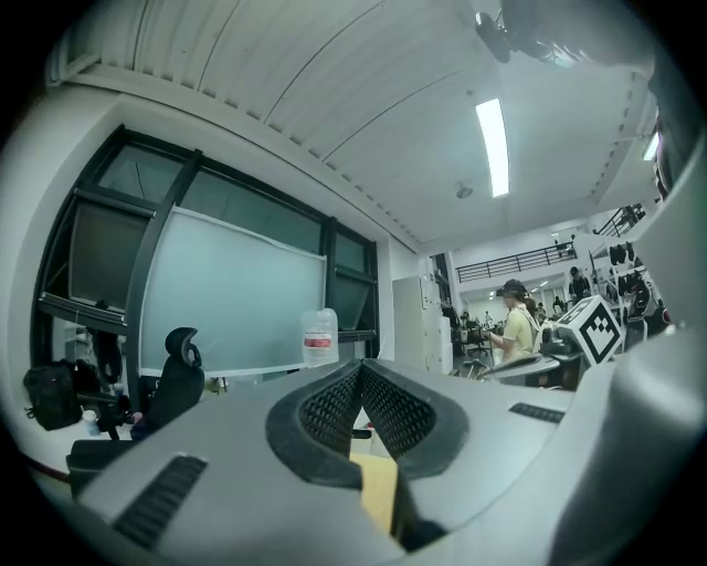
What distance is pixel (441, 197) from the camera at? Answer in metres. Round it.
2.1

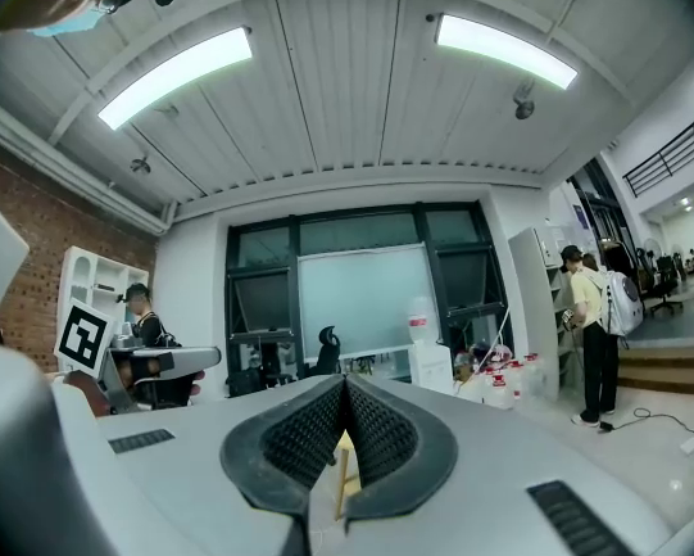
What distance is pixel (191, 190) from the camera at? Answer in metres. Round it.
1.9

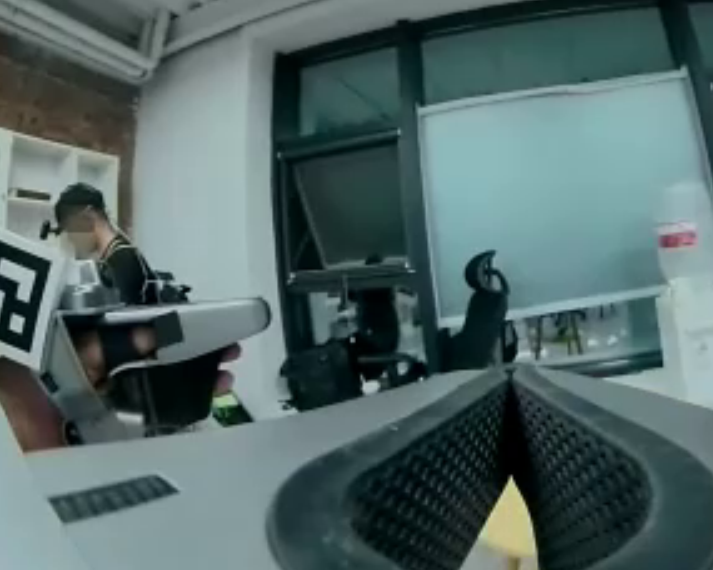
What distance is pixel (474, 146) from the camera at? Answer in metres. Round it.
1.9

